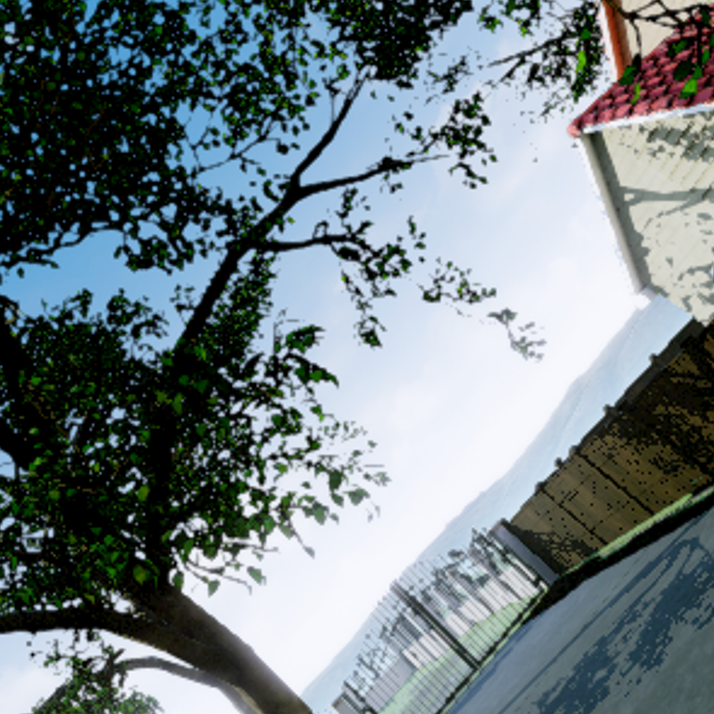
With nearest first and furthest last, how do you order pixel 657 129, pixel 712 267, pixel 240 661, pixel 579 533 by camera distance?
pixel 240 661
pixel 657 129
pixel 712 267
pixel 579 533

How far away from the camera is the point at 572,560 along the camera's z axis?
24004 mm

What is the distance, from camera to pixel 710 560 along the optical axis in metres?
12.5

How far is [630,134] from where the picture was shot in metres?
17.0

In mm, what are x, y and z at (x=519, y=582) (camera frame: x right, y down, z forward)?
(5242, 7616, 27190)

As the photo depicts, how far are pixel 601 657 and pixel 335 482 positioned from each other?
11360 millimetres

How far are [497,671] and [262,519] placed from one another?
62.1 ft

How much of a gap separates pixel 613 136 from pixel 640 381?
13.4 metres

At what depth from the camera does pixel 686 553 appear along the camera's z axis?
14.1 metres

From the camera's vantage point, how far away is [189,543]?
3.78m

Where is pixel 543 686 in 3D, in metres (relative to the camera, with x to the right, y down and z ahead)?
(3.37, 6.21, 15.23)

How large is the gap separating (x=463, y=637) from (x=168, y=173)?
105ft

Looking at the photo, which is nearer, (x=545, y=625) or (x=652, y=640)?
(x=652, y=640)

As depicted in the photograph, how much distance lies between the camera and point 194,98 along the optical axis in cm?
608

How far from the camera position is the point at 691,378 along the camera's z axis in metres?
15.4

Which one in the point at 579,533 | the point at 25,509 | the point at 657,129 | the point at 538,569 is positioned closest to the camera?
the point at 25,509

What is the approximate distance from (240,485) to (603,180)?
16.0 metres

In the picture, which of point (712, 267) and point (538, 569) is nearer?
point (712, 267)

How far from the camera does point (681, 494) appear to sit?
18.1 meters

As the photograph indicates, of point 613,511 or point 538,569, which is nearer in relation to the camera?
point 613,511

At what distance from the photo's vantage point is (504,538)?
25467mm

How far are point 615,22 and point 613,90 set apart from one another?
4.65 metres

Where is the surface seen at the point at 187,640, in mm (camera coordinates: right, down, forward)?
(-1400, 2280, 6122)
